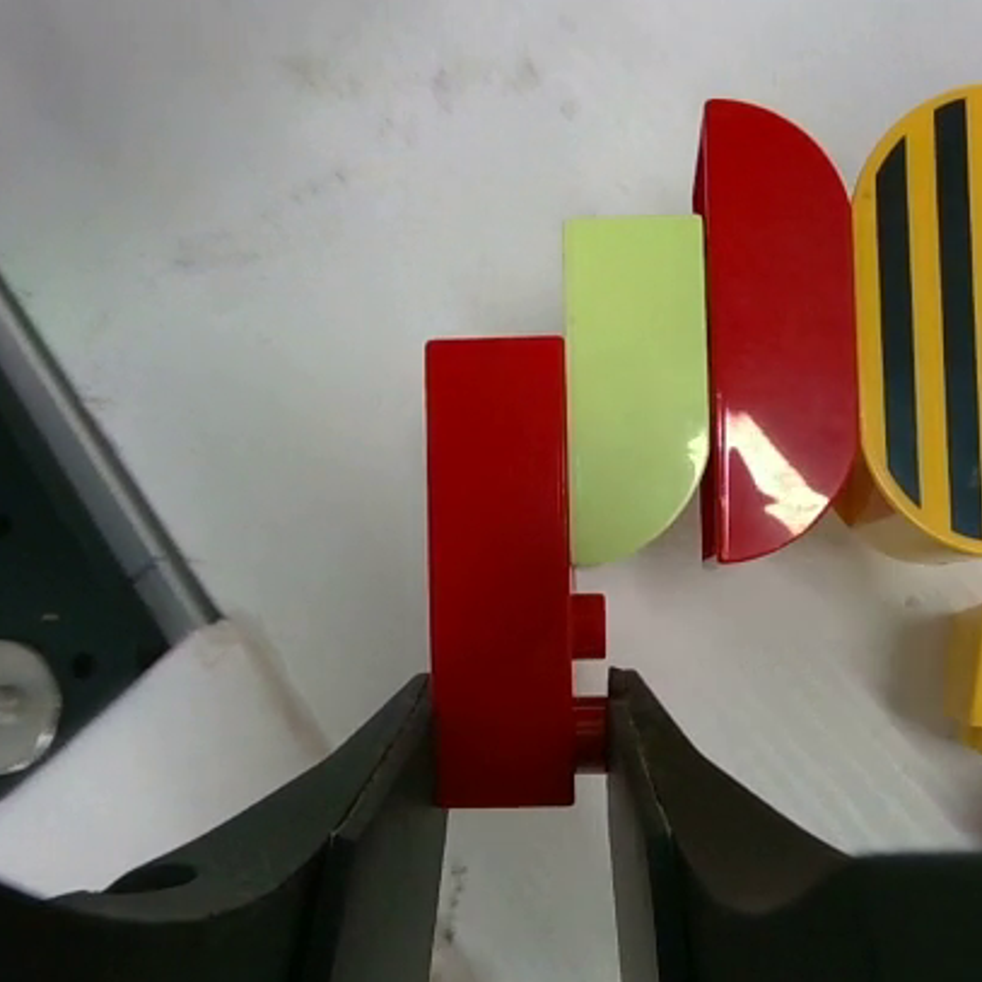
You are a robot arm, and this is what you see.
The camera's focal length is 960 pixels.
Approaching the red half-round brick at pixel [770, 322] to sweep it over to the yellow striped brick at pixel [939, 322]: come at it from the right or left, in camera terms? left
Suppose the red half-round brick at pixel [770, 322] moved straight down the image without any sideways drift. Would it end up in the right half of the frame? yes
If the lime brick at pixel [635, 418] were moved to the other side of the yellow striped brick at pixel [939, 322], which way would it travel in the picture, right or left? right
